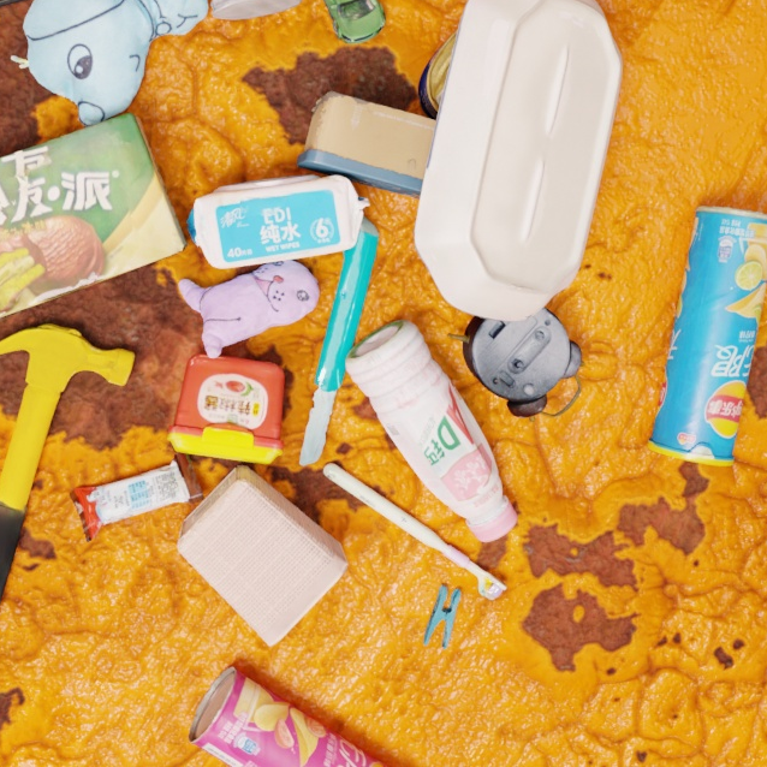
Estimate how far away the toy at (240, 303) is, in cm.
88.8
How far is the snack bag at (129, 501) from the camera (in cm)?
90.3
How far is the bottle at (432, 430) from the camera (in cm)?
91.3
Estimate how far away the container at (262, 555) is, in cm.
89.1
